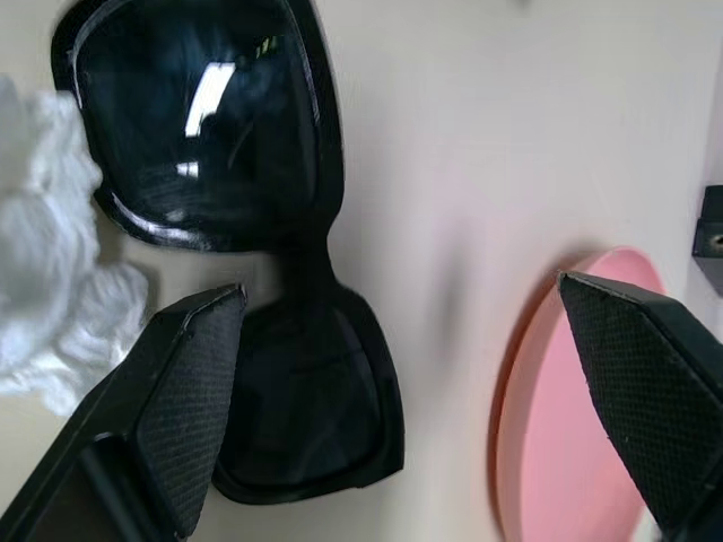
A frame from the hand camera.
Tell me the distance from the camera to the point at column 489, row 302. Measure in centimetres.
20.2 centimeters
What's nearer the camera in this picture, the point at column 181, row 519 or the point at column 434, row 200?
the point at column 181, row 519
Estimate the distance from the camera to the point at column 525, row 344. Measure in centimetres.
20.5 centimeters
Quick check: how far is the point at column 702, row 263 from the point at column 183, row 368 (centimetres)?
55.5 centimeters
